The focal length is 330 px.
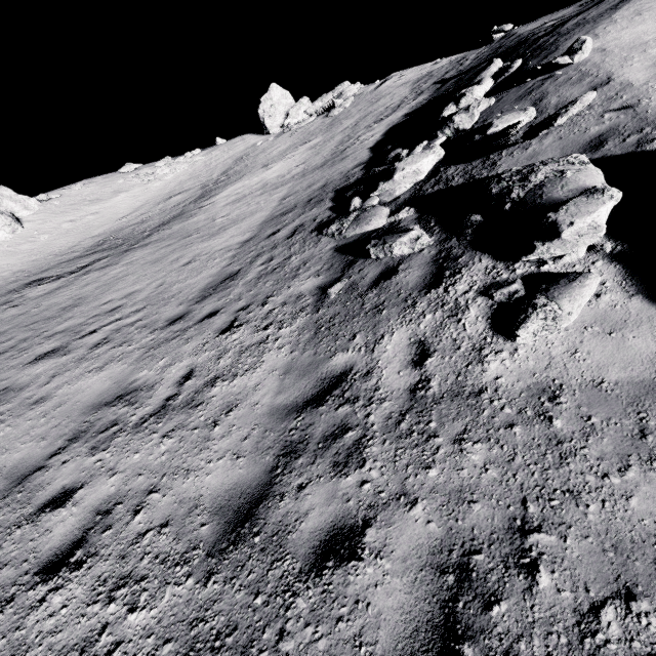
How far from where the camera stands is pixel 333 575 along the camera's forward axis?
276 centimetres

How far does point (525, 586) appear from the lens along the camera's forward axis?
89.3 inches

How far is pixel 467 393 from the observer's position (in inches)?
145

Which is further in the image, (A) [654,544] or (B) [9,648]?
(B) [9,648]

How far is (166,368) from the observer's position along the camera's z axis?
6.32m

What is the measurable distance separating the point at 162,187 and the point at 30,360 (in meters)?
23.0

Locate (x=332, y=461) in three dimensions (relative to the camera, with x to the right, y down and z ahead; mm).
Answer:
(51, 1486, 3645)

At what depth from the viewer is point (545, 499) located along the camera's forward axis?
2.62 m

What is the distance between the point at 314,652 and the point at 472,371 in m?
2.94

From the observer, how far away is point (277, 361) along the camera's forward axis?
547 centimetres

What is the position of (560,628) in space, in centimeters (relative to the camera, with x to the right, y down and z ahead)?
(146, 189, 206)

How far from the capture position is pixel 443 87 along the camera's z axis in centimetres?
1470

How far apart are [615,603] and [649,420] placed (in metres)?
1.51

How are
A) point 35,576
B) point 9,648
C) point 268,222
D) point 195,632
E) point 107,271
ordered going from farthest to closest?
point 107,271 → point 268,222 → point 35,576 → point 9,648 → point 195,632

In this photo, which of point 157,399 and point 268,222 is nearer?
point 157,399

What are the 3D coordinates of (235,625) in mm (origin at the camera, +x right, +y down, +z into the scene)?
(-776, 2489, 2742)

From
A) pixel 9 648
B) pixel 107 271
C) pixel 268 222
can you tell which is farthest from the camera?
pixel 107 271

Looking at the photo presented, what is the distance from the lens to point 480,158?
7.17 m

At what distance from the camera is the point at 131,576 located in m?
3.38

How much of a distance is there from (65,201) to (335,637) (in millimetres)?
35425

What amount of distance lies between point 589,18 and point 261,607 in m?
16.3

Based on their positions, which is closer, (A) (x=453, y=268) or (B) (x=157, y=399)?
(A) (x=453, y=268)

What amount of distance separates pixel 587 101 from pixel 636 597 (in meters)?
6.96
